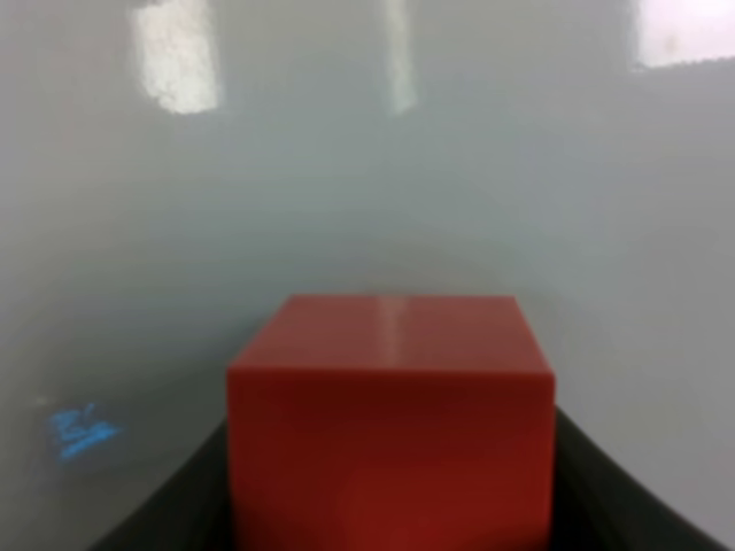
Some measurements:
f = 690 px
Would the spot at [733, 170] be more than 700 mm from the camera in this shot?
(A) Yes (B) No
B
